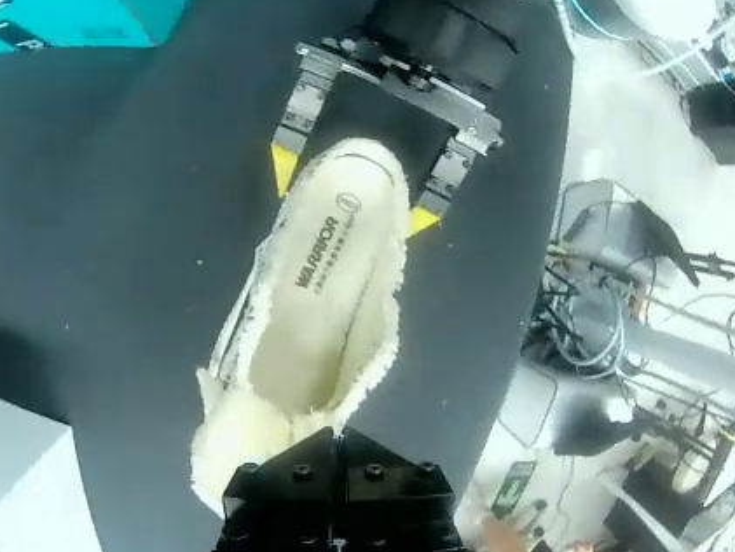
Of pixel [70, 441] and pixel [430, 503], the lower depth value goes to pixel [430, 503].
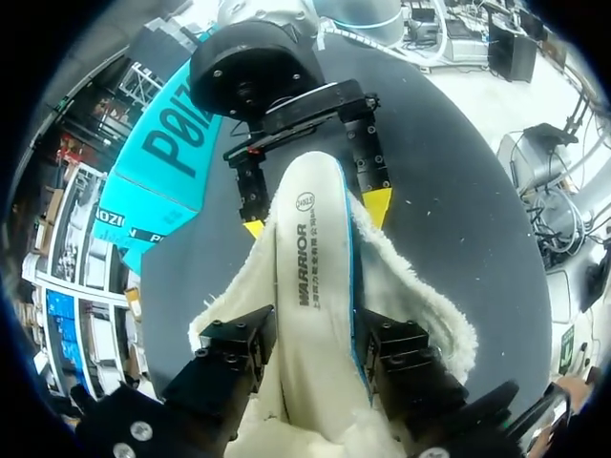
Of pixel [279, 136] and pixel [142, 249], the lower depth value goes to pixel [279, 136].
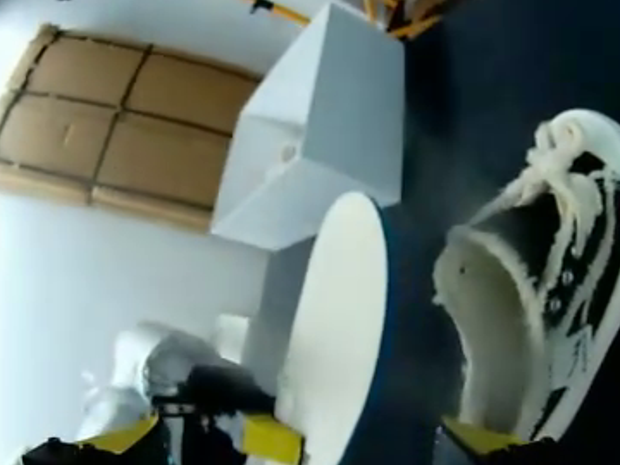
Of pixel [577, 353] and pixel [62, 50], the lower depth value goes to pixel [577, 353].
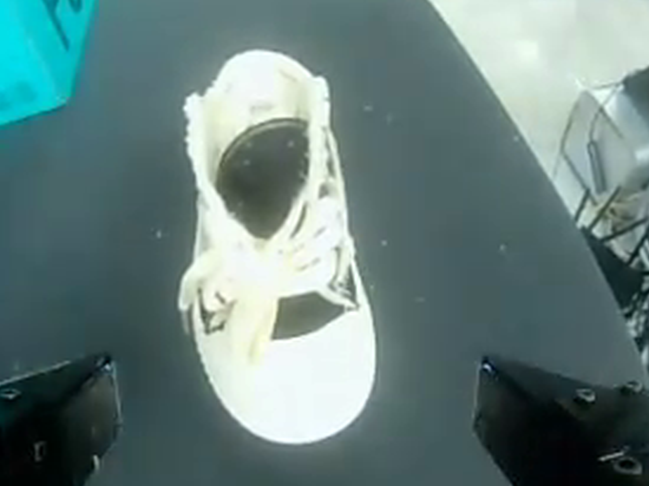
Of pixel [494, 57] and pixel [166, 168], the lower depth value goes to pixel [166, 168].
